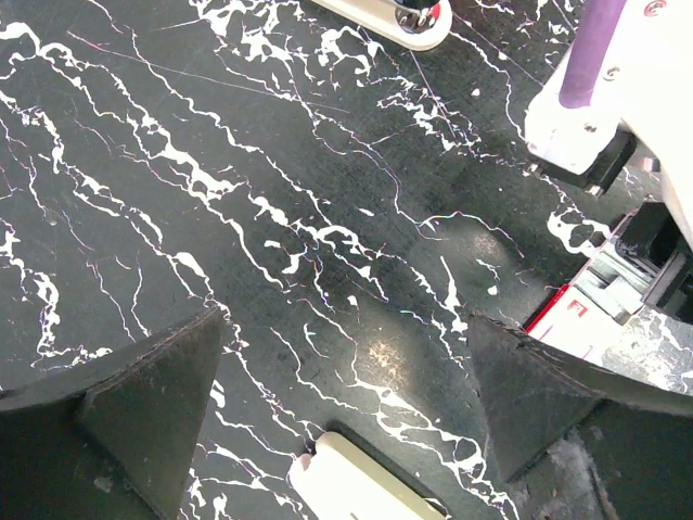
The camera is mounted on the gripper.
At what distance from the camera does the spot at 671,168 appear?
4.3 in

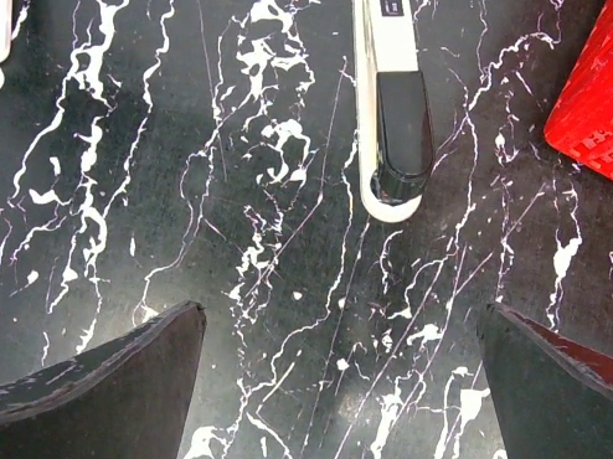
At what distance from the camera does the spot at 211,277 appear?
11.6 in

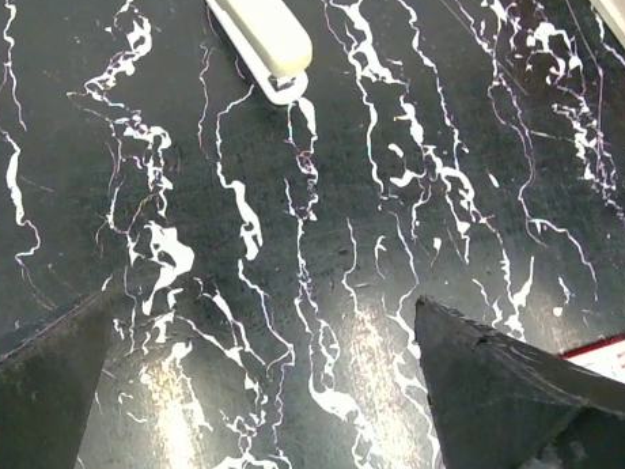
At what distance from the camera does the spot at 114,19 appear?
13.8 in

